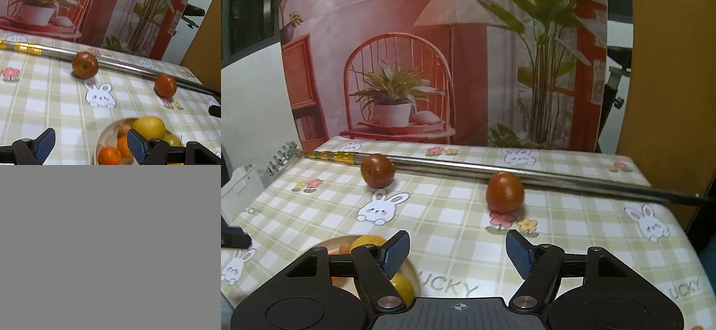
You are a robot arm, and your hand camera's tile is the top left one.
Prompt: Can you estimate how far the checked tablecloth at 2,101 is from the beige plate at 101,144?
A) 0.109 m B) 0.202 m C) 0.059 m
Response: B

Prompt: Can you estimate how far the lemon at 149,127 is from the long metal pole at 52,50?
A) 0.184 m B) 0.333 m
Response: B

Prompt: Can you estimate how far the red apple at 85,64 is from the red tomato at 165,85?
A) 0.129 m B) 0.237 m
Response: B

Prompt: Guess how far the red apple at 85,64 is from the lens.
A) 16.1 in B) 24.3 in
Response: A

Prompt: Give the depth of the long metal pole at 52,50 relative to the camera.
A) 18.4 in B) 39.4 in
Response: A

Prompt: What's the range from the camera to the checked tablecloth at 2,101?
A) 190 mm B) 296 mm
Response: B

